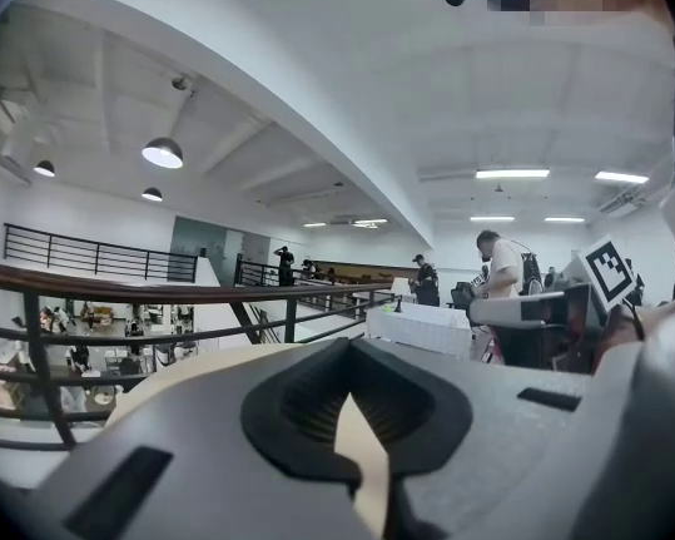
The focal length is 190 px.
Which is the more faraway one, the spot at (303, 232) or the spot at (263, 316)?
spot at (303, 232)
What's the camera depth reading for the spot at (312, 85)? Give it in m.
1.03
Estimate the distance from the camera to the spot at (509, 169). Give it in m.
2.03
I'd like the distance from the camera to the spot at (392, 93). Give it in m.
1.91
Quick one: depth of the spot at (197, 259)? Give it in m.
5.17
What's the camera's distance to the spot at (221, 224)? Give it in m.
5.52
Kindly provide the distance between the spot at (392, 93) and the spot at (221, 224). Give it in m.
5.87
